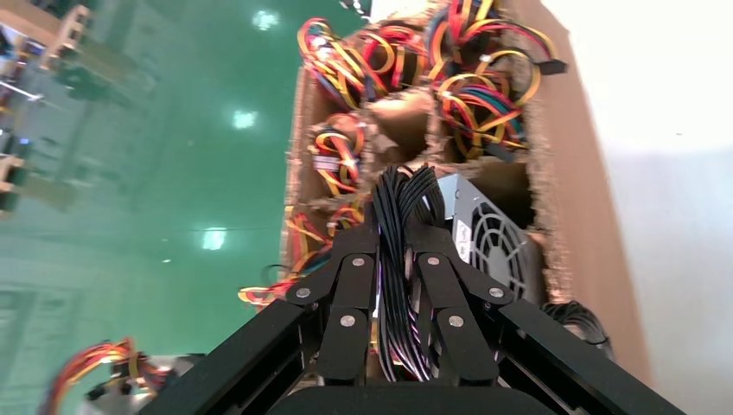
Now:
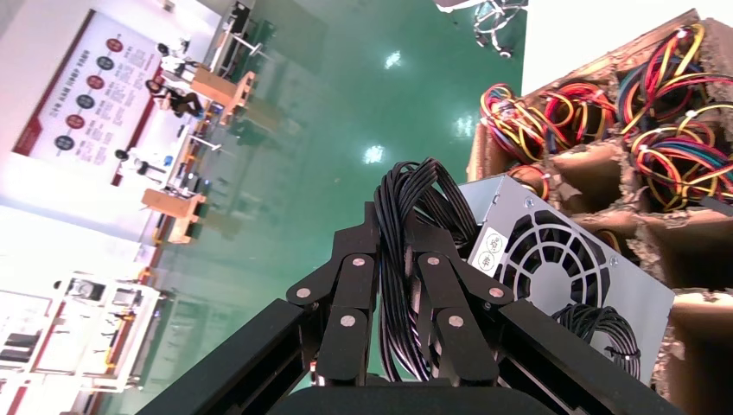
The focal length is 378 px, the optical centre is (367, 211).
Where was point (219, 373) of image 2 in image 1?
on the gripper
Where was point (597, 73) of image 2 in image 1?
[416, 18]
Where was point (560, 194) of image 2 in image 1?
[375, 146]
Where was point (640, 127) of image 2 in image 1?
[446, 74]
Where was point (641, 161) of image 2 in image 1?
[446, 109]
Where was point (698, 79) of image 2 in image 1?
[495, 25]
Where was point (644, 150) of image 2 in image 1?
[448, 97]
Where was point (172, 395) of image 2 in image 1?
on the gripper
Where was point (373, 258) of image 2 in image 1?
on the gripper
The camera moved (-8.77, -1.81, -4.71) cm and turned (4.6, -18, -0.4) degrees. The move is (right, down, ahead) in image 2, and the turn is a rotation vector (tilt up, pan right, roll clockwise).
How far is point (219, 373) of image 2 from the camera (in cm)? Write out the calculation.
Match in image 1: it moves with the camera, so can't triangulate
Estimated depth ~ 8.1 cm
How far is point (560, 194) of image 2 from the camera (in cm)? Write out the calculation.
Match in image 1: (375, 146)
Lens distortion: small
Corrected for the turn = (375, 146) rotated by (-4.6, 18, 0.4) degrees = (498, 175)
Disparity in x = 498 - 560 = -62 px
Pixels from centre = 498 - 367 = 131 px
Depth = (focal length * move right - pixels from centre * move ahead) / disparity = (378 * (-8.77) - 131 * (-4.71)) / (-62) = (-3315.06 - (-617.01)) / (-62) = -2698.05 / (-62) = 43.5 cm
